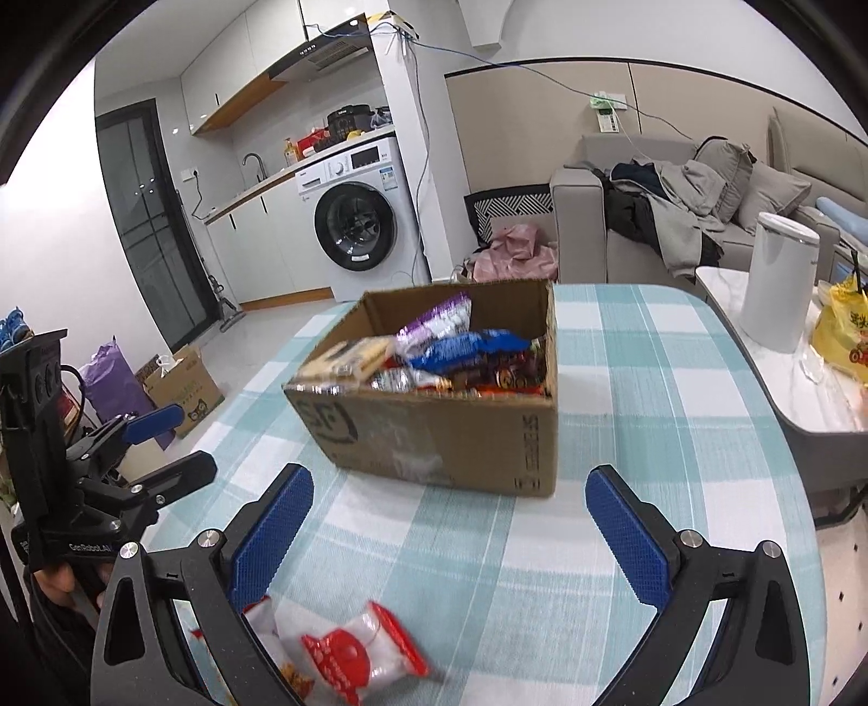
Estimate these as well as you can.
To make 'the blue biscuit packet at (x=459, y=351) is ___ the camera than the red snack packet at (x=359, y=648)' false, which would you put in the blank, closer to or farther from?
Closer to.
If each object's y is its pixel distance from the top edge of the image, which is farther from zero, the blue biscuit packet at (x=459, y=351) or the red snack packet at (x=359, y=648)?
The red snack packet.
